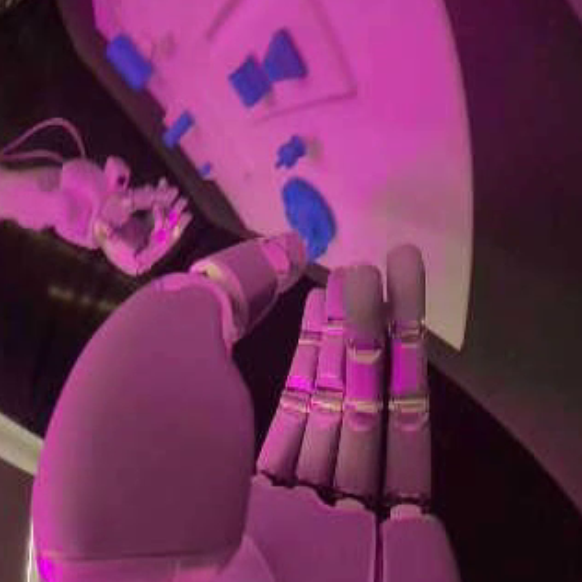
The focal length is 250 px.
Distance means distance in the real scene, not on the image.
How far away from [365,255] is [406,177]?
0.300ft

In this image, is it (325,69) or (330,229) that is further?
(330,229)

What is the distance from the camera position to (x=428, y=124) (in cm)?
10.2

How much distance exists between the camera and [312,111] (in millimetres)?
150

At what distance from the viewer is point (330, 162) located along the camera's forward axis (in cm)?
17.5

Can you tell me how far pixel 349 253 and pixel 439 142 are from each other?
0.469ft

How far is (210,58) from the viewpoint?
16.6cm

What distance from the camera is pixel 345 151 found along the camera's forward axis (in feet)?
0.511

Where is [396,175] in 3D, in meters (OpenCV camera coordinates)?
(0.063, -0.054, 0.138)

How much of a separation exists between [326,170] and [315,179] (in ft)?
0.066

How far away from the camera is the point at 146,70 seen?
23.4 cm

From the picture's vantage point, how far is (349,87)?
11.3cm

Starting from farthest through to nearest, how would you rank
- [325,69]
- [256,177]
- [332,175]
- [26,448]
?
1. [26,448]
2. [256,177]
3. [332,175]
4. [325,69]

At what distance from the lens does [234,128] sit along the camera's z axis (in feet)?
0.764

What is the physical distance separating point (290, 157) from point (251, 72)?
5.1 cm

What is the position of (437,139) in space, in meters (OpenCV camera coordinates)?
(0.070, -0.058, 0.103)

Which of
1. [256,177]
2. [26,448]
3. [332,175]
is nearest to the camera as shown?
[332,175]

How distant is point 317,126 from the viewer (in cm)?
15.7

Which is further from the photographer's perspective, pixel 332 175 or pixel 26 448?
pixel 26 448

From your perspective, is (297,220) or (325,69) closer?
(325,69)

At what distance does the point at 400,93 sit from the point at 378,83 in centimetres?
1.1

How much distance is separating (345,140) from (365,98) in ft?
0.110

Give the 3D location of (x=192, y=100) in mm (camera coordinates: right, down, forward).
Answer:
(-103, -180, 247)
